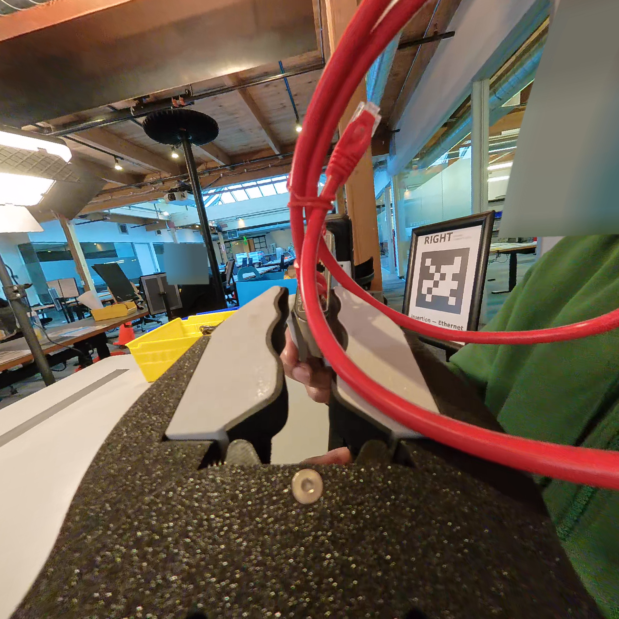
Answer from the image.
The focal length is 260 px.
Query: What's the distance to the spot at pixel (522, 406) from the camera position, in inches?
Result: I'd estimate 10.0 in.
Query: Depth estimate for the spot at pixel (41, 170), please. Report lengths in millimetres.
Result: Depth: 505 mm.
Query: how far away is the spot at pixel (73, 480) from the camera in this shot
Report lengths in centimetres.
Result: About 34.6 cm from the camera.
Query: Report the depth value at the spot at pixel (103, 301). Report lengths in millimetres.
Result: The depth is 4449 mm.
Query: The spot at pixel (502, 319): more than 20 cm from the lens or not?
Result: yes
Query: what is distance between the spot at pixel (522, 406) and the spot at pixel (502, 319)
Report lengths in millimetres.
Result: Roughly 151 mm in a straight line.
